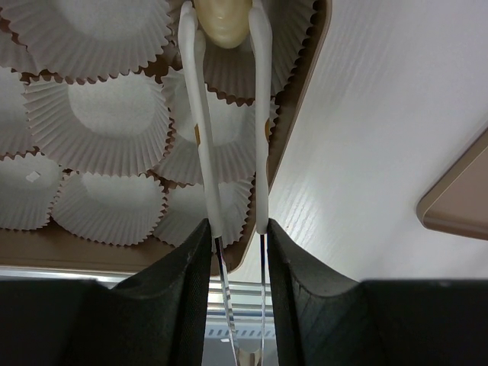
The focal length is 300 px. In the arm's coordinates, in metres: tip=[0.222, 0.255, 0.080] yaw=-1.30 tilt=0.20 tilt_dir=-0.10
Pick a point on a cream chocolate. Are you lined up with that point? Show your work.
Cream chocolate: at (223, 20)
Going straight down, the gripper lands at: (234, 173)
Offset right in the image ≈ -0.003 m
Offset up in the image ≈ 0.087 m
Image right, in the arm's axes = (cos(yaw), sin(yaw)) = (cos(-1.30), sin(-1.30)) = (0.267, -0.964)
Image up, in the arm's axes = (-sin(yaw), cos(yaw)) = (0.964, 0.267)
Move = offset right × image right + offset up × image up = -0.003 × (0.267, -0.964) + 0.087 × (0.964, 0.267) = (0.083, 0.026) m
New position = tip + move = (0.222, 0.255) + (0.083, 0.026) = (0.305, 0.281) m
Distance to move = √(0.083² + 0.026²) = 0.087 m
Lined up (within 0.02 m)? 0.087 ≥ 0.02, so no
